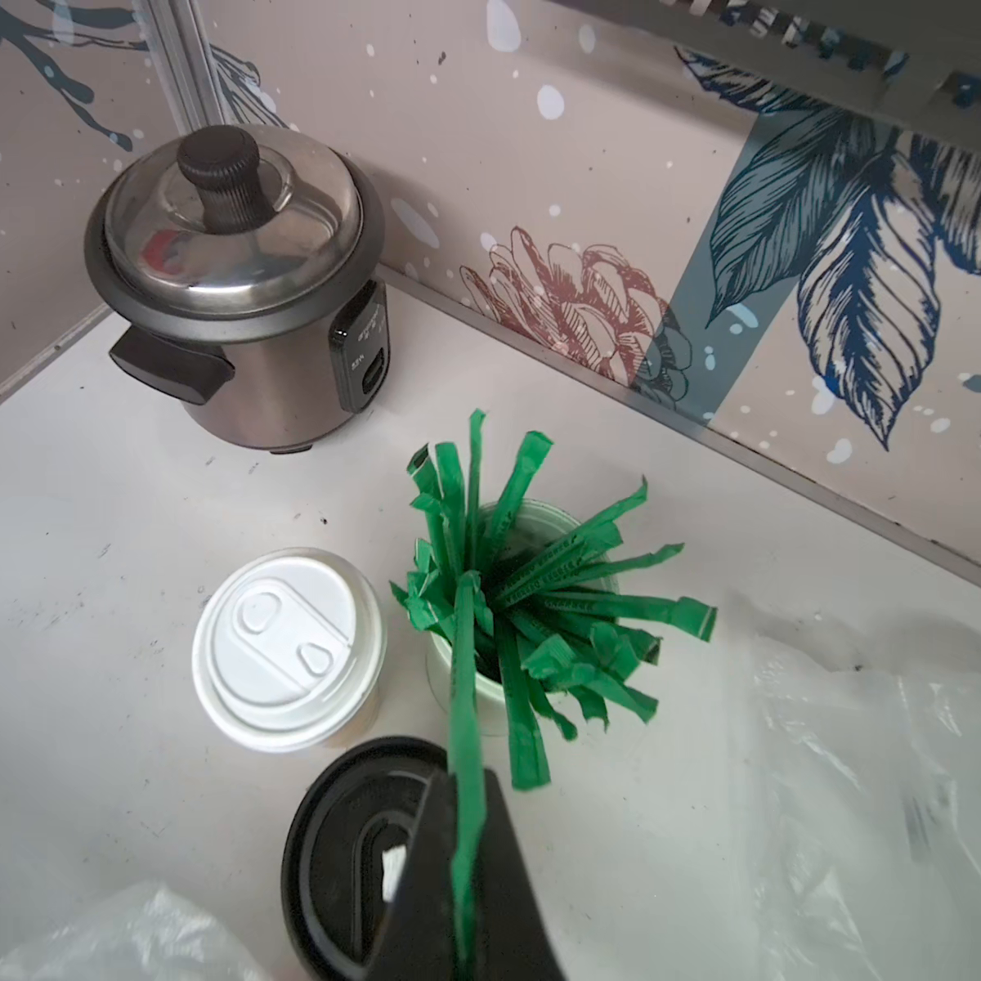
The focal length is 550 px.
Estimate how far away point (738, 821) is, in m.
0.393
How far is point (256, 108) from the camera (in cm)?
59.8
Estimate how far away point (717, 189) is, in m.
0.427
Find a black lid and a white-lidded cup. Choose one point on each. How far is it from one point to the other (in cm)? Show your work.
Black lid: at (360, 808), depth ≈ 22.4 cm
White-lidded cup: at (288, 638), depth ≈ 25.3 cm
Difference across the image ≈ 6.9 cm
Depth difference = 25.3 − 22.4 = 2.9 cm
Distance = √(difference across the image² + depth difference²) = √(6.9² + 2.9²) = 7.5 cm
